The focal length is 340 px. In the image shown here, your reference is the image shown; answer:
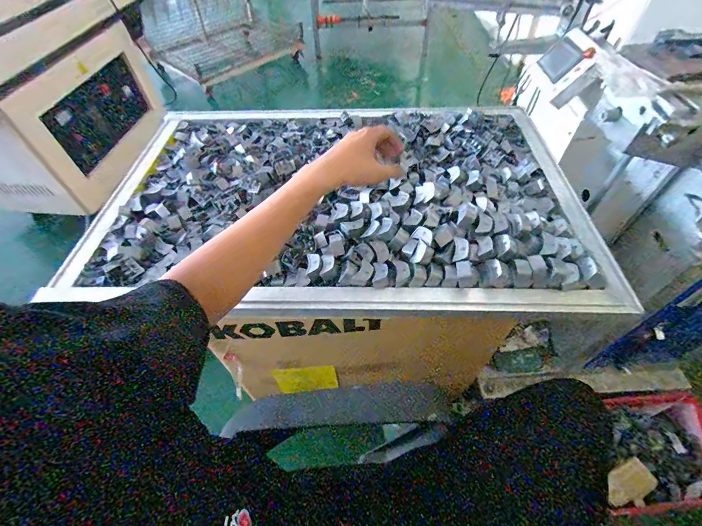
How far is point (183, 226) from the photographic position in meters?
0.585

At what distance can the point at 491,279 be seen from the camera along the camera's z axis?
1.581ft

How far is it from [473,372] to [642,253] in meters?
0.422

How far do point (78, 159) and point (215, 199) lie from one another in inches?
63.89

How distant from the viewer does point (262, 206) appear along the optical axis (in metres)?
0.419

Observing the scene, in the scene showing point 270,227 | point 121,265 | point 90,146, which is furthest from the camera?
point 90,146

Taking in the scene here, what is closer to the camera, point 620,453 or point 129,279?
point 129,279

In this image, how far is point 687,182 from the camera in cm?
57.2

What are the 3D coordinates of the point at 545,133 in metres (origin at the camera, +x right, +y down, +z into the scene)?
(0.619, -0.412, 1.074)

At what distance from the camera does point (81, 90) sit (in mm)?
1463

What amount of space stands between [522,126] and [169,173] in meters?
0.777

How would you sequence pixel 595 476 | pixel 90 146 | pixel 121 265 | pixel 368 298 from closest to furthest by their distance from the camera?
pixel 368 298, pixel 121 265, pixel 595 476, pixel 90 146

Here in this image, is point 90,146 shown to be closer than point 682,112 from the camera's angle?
No

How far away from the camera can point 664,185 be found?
60.4 cm

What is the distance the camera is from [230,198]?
1.983 ft

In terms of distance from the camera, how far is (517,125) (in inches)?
30.20

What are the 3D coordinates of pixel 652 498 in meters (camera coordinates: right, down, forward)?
(0.692, 0.540, 0.774)

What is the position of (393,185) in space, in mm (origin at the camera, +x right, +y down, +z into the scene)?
(77, -139, 608)

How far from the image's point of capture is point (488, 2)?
3.187ft

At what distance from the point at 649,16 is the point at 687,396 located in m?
0.941

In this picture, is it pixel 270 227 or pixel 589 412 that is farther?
pixel 589 412

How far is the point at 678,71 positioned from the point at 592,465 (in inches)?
34.19

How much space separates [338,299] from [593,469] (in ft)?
2.755
